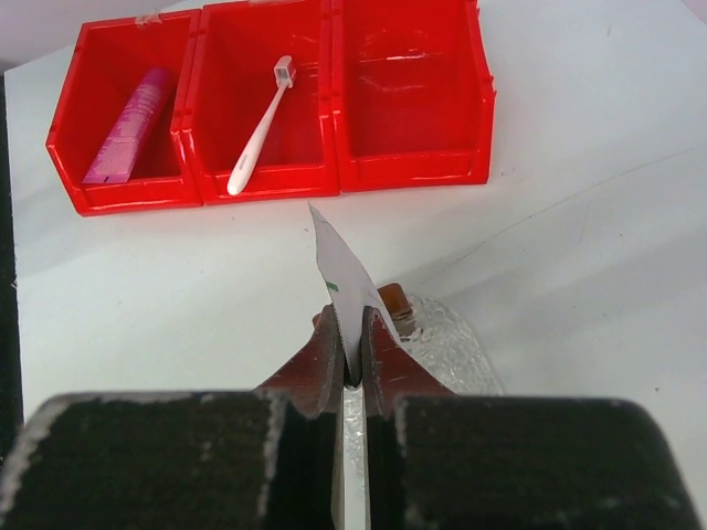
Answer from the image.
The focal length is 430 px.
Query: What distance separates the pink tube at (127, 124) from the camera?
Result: ~40.0 centimetres
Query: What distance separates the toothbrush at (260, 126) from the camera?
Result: ~38.2 centimetres
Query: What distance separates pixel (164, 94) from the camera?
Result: ~43.6 centimetres
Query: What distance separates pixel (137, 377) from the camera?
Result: ~35.4 centimetres
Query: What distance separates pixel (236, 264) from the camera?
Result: ~38.0 centimetres
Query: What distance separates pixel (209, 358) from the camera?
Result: ~35.2 centimetres
